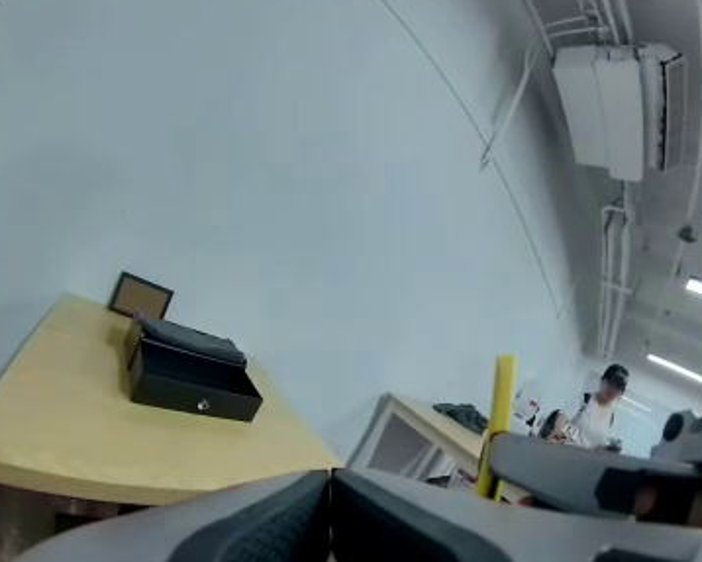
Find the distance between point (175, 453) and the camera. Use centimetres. It's about 31.8 centimetres away.
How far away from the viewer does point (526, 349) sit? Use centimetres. Its depth is about 263.8 centimetres.
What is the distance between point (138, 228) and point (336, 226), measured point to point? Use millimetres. Estimated: 631 millimetres.
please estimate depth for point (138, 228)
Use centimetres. It's roughly 66.9 centimetres from the lens.
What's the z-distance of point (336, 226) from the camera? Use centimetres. I'd say 104.9 centimetres.
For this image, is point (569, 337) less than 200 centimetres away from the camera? no
